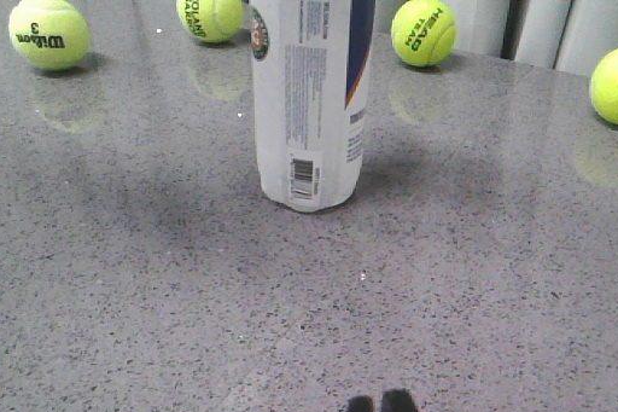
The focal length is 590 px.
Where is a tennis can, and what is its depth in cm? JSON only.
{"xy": [308, 102], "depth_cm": 31.5}
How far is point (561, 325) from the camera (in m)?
0.320
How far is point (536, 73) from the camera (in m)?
0.586
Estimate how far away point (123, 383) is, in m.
0.277
